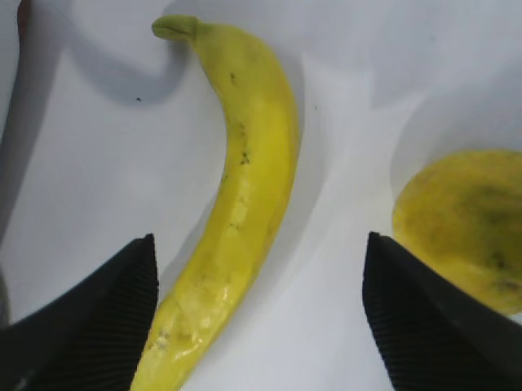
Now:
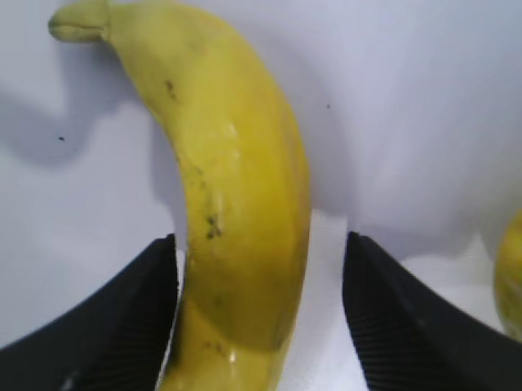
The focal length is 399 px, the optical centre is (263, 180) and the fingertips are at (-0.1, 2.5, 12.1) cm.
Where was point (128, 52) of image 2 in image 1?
[206, 52]
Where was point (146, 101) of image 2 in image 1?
[214, 83]
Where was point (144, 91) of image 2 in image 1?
[215, 76]
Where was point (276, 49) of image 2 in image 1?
[291, 62]
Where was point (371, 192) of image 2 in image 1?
[336, 167]
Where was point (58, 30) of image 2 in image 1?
[158, 30]
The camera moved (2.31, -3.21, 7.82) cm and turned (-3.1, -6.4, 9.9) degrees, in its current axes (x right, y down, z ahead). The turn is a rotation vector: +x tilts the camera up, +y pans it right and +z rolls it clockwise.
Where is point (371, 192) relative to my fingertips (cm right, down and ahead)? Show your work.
In image 1: (336, 167)
Lens distortion: small
Corrected for the turn = (336, 167) rotated by (3.1, 6.4, -9.9) degrees = (378, 128)
Parallax in y = 128 - 192 = -64 px
Pixels from centre = 128 - 180 = -52 px
Depth = (focal length × move down - pixels from centre × move ahead) / parallax = (399 × (-3.21) - (-52) × 7.82) / (-64) = (-1280.79 - (-406.64)) / (-64) = -874.15 / (-64) = 13.7 cm
Right of the camera = (x - centre x) × depth / focal length = (371 - 263) × 13.7 / 399 = 3.7 cm
Down from the camera = (y - centre y) × depth / focal length = (192 - 180) × 13.7 / 399 = 0.4 cm
Offset = (right, down, depth) - fingertips = (3.7, 0.4, 13.7) - (-0.1, 2.5, 12.1) = (3.8, -2.1, 1.6) cm
Between the fingers? no
